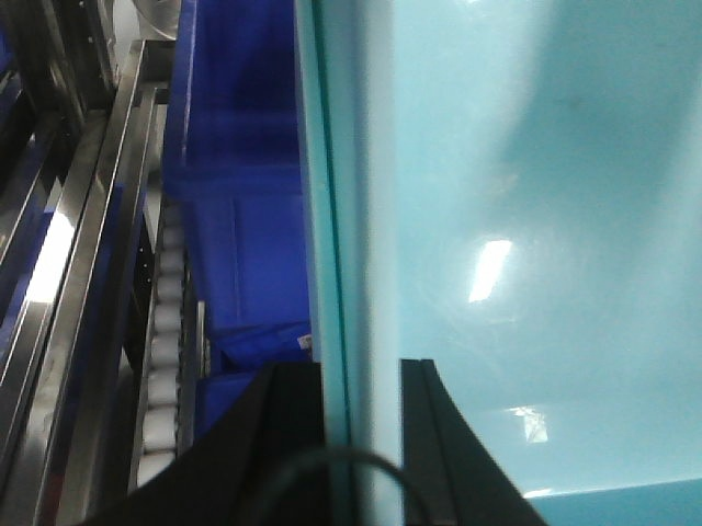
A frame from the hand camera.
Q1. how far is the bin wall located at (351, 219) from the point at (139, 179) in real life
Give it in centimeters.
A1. 63.6 cm

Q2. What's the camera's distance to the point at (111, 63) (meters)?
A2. 0.783 m

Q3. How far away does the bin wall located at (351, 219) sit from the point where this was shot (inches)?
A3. 3.7 in

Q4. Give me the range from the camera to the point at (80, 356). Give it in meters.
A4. 0.458 m

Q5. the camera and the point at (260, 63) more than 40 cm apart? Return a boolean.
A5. true

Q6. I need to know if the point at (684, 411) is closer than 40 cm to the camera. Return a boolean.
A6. true

